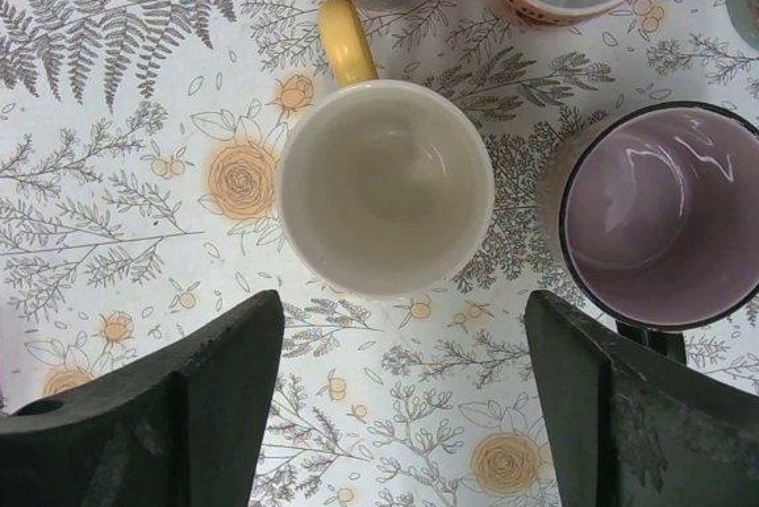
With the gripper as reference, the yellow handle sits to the left.
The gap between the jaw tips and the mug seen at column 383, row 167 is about 6.5 inches.
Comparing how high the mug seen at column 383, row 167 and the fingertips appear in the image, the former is higher.
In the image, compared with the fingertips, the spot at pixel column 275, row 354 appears lower.
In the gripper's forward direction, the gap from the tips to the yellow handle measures 4.3 inches.
